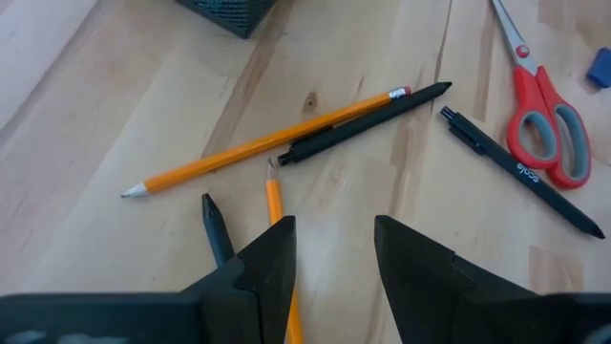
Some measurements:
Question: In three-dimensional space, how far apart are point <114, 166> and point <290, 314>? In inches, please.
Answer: Approximately 4.6 inches

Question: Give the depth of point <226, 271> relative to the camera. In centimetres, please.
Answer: Approximately 6.6 centimetres

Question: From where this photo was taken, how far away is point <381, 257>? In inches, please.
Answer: Approximately 3.8 inches

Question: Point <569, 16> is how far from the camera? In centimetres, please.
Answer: Approximately 29.5 centimetres

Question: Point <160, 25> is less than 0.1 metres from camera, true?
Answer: No

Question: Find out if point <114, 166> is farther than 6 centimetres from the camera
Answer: Yes

